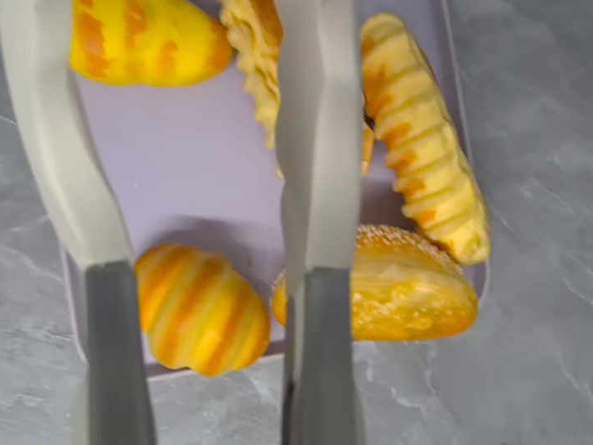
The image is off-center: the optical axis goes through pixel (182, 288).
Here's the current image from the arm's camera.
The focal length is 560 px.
Q: Estimate the offset from the camera to the long brown loaf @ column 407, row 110 in metres, expressed along x right, y down, z forward.
A: (0.100, -0.089, 0.310)
Q: Tell me the coordinates of the round striped bun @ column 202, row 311 in the camera's frame of reference, where the axes are x right, y down, z forward, in metres.
A: (-0.013, 0.015, 0.310)
